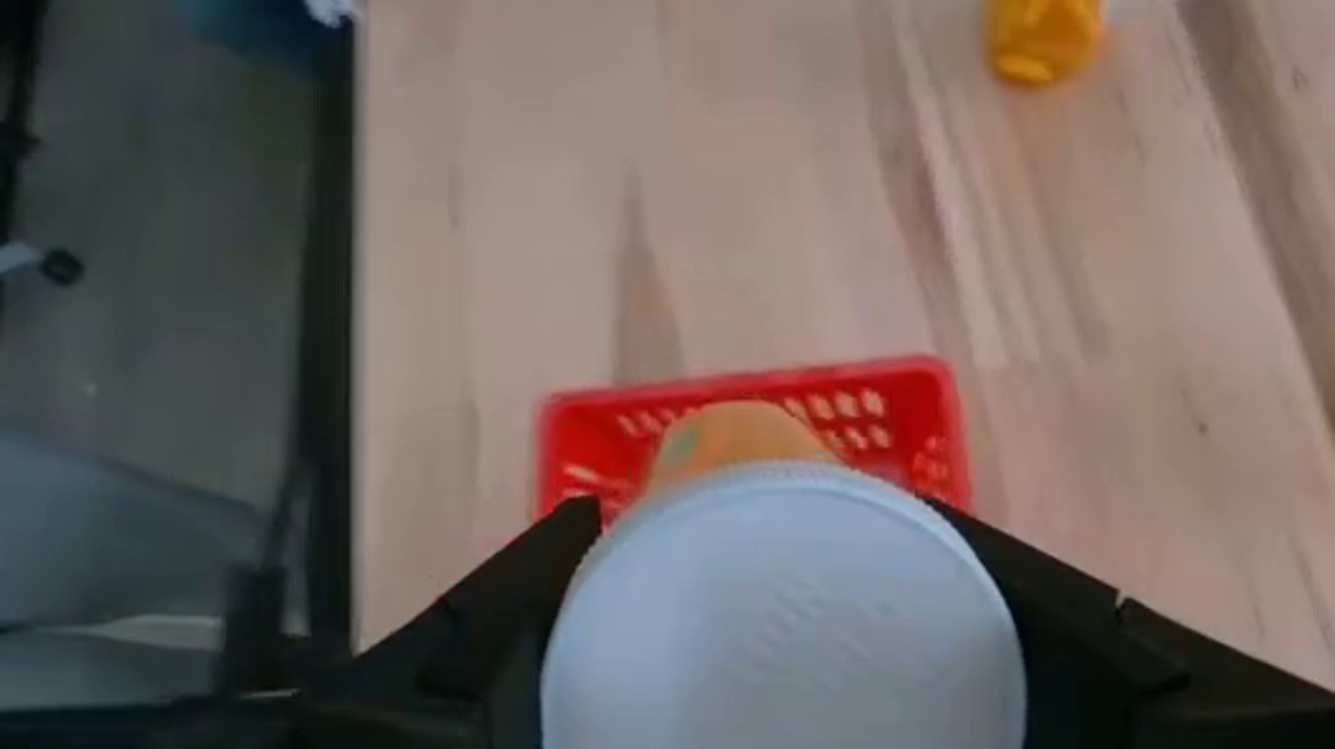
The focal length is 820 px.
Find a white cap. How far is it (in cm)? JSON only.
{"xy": [783, 684], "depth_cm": 7.1}
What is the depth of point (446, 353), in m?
0.31
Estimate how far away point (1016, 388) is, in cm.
25.0
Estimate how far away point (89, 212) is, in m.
1.65
